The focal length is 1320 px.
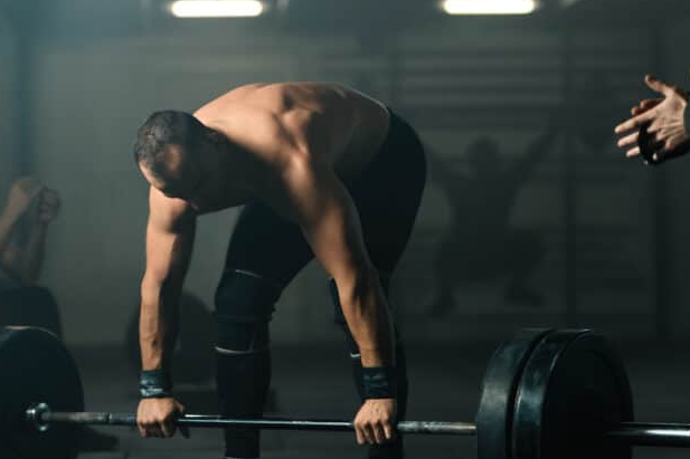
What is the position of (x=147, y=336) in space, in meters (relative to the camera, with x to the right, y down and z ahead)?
(-0.42, 0.23, 2.75)

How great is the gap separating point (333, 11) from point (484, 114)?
4.11ft

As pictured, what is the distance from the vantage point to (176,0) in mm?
8041

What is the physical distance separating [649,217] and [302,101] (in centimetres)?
619

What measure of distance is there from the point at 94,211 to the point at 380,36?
2147mm

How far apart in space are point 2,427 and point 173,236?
0.56 metres

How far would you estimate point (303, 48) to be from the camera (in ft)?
27.8

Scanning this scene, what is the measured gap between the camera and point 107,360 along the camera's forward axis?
7.45 meters

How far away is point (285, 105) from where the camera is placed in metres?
2.70

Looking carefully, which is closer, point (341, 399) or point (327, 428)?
point (327, 428)

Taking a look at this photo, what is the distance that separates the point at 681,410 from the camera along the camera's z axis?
5.02 meters

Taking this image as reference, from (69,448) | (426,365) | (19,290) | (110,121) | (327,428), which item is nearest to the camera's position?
(327,428)

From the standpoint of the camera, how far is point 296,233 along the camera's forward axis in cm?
291

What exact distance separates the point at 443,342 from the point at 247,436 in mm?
5484

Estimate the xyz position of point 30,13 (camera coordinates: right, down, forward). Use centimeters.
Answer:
(-169, -116, 705)

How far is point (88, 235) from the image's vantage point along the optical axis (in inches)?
326

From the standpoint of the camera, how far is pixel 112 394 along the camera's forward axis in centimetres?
562

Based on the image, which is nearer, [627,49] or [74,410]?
[74,410]

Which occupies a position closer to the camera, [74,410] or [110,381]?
[74,410]

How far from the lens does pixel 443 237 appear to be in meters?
8.39

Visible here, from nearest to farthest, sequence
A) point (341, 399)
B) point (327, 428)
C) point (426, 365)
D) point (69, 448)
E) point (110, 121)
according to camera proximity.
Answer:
point (327, 428)
point (69, 448)
point (341, 399)
point (426, 365)
point (110, 121)

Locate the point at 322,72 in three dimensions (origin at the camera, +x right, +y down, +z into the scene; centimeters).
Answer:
(-14, -101, 847)

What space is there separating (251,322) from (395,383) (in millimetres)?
433
